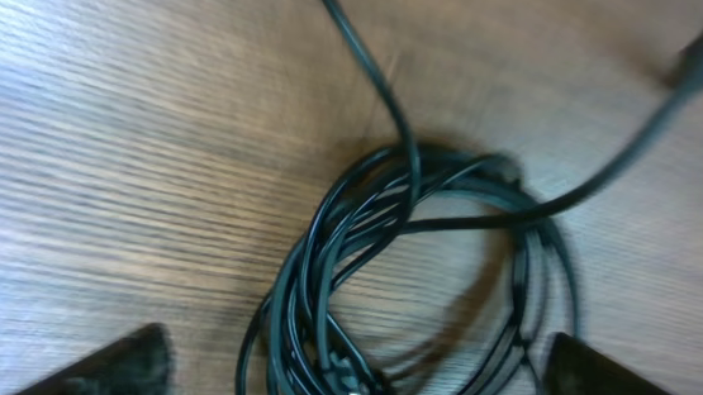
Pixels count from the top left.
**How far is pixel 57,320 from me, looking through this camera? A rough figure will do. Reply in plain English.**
The camera is separated from pixel 57,320 by 13 centimetres.

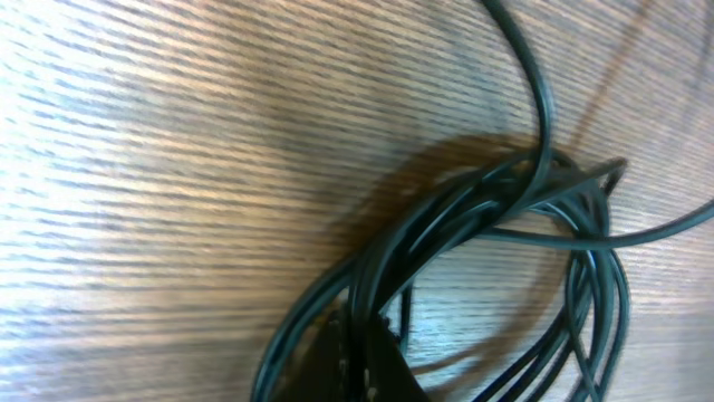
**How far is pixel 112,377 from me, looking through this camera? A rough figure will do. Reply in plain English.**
The camera is separated from pixel 112,377 by 9 centimetres.

